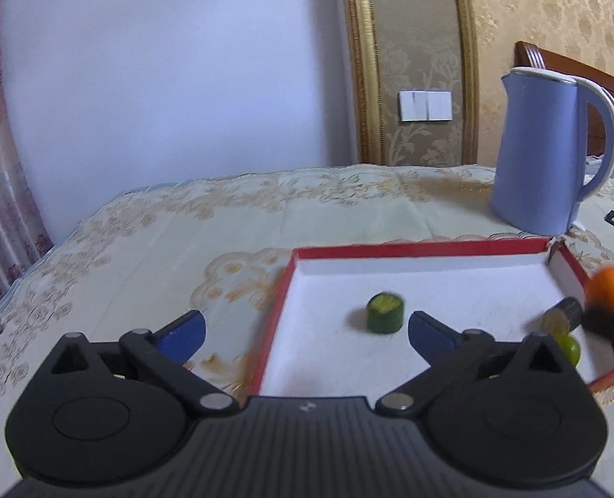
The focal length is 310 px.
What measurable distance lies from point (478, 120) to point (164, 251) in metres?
0.948

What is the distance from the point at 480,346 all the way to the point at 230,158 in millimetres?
934

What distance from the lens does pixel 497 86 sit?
0.793m

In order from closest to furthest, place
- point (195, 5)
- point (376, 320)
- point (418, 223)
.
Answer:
point (376, 320) < point (418, 223) < point (195, 5)

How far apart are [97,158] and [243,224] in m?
0.769

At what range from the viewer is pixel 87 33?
616 mm

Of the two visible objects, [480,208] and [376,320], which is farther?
[480,208]

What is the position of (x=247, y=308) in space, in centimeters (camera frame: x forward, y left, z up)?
(31.2, 6.1, -6.1)

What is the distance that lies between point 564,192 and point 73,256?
0.808 meters

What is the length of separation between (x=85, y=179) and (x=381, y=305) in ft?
3.577

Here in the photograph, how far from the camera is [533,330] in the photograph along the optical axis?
22.8 centimetres

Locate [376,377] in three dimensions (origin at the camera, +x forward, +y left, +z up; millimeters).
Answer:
(226, -55, -103)

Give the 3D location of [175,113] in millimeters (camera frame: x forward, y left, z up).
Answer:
(817, 402, 412)

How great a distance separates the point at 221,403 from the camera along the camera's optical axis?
6.1cm

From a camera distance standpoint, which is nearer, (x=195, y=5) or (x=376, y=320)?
(x=376, y=320)

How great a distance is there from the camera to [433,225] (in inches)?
16.10

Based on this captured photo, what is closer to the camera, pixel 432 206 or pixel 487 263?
pixel 487 263

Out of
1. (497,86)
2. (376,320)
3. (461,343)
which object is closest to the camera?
(461,343)

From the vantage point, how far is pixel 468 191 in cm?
49.7

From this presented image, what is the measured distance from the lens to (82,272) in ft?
1.313

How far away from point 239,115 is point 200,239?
0.557 meters

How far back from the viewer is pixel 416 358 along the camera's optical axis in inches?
9.23

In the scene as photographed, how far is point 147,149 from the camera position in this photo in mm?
859
